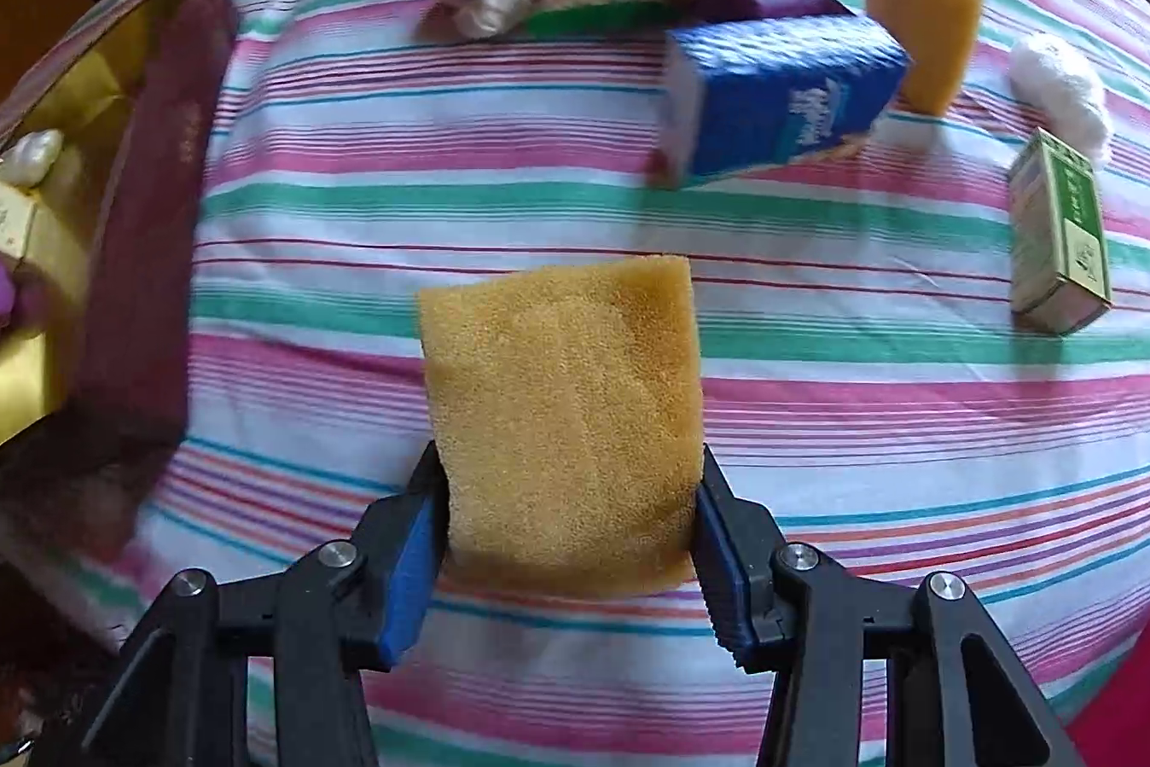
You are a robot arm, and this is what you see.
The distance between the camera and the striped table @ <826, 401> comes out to 5.2 inches.
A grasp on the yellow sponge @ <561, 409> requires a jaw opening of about 2.1 inches.
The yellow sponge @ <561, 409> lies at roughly 4.0 inches from the camera.
